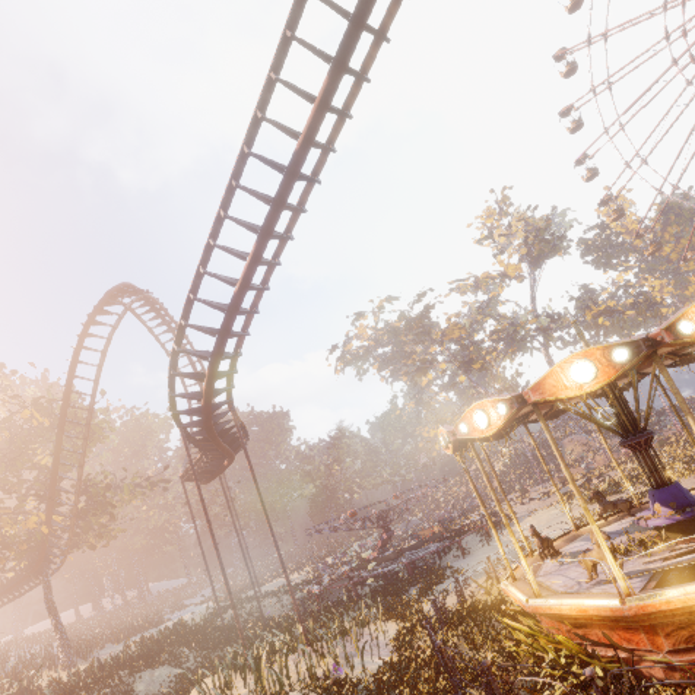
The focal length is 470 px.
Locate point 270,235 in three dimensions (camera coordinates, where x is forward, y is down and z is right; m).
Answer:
(13.59, -3.07, -2.18)

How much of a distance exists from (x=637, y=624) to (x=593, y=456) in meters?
44.8

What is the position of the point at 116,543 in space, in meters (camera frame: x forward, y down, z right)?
(66.51, 29.52, -34.52)

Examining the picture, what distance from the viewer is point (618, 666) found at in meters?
7.35

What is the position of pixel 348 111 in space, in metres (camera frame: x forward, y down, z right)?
(13.10, -6.14, 0.01)

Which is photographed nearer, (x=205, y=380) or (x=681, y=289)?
(x=205, y=380)

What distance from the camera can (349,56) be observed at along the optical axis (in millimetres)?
11293

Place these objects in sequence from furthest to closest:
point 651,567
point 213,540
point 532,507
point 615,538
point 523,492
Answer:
point 523,492
point 532,507
point 213,540
point 615,538
point 651,567

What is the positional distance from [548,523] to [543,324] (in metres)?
41.8

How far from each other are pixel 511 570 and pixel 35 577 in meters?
33.4

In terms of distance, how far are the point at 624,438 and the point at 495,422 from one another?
3.83 metres

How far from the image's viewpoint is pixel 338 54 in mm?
11285

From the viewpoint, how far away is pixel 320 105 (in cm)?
1181

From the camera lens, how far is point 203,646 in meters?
23.0

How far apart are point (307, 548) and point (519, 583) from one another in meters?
66.9

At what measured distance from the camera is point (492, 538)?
25.9 metres

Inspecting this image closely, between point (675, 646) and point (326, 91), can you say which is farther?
point (326, 91)

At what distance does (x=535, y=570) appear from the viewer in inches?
430

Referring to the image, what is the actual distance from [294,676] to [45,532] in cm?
2202

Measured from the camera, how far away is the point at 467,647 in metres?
11.8

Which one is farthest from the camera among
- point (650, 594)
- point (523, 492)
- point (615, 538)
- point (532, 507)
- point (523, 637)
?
point (523, 492)

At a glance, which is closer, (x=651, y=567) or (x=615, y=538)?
(x=651, y=567)

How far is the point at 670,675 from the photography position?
679 centimetres
